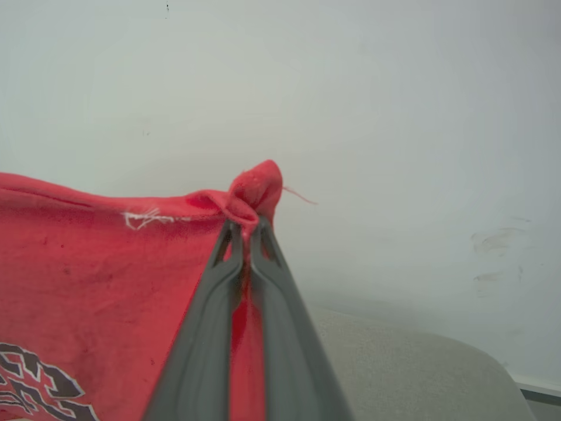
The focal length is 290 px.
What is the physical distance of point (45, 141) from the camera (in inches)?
26.48

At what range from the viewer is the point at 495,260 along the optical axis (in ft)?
1.953

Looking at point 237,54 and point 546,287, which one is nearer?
point 237,54

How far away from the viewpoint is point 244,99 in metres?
0.533

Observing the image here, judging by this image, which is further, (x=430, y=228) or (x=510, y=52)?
(x=430, y=228)

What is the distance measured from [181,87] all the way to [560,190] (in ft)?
2.279

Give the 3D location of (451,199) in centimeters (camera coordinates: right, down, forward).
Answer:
(30.7, -2.0, 55.3)

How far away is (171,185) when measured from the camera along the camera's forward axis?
660 mm

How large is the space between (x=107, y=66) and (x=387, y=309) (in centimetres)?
83.3

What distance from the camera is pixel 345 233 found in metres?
0.632

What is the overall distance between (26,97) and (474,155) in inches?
38.58

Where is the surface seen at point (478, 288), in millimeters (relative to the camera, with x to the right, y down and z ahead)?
(408, 161, 634)

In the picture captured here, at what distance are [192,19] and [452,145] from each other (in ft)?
1.637

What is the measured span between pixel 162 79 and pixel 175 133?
0.357 feet

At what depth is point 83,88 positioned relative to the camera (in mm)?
580

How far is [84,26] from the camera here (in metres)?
0.516

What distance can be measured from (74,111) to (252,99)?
17.53 inches

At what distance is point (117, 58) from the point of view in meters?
0.537

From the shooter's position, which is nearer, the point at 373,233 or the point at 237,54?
the point at 237,54

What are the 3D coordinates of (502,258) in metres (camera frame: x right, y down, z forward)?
(0.424, 0.092, 0.591)

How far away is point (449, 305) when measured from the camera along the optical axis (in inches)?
26.39
